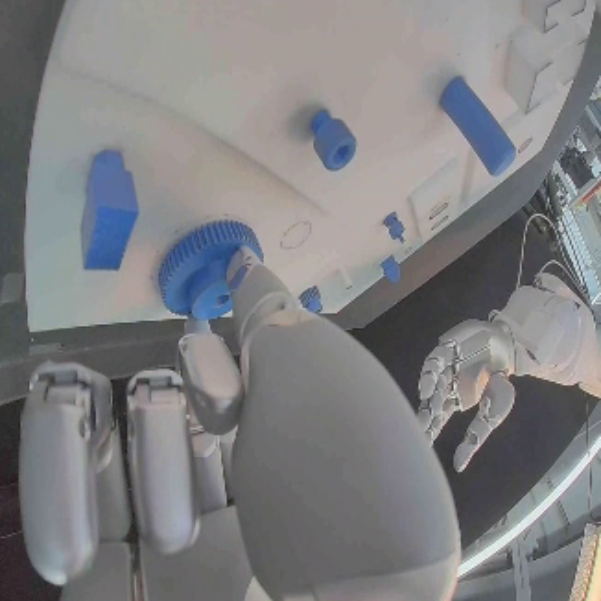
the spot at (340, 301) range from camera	385 mm
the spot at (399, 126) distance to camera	133 mm
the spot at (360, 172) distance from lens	154 mm
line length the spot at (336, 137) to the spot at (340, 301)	295 mm
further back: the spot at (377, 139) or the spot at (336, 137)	The spot at (377, 139)
